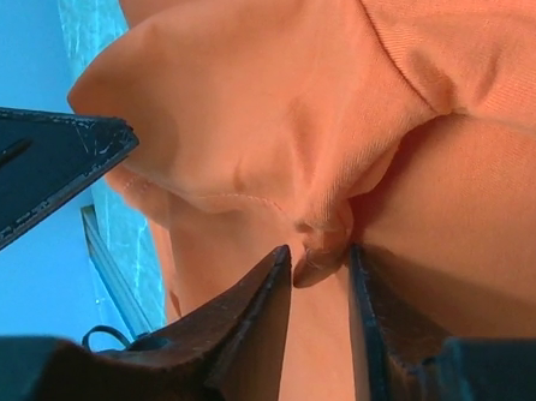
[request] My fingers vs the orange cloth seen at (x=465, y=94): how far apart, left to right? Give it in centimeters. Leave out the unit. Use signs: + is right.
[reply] 3.1
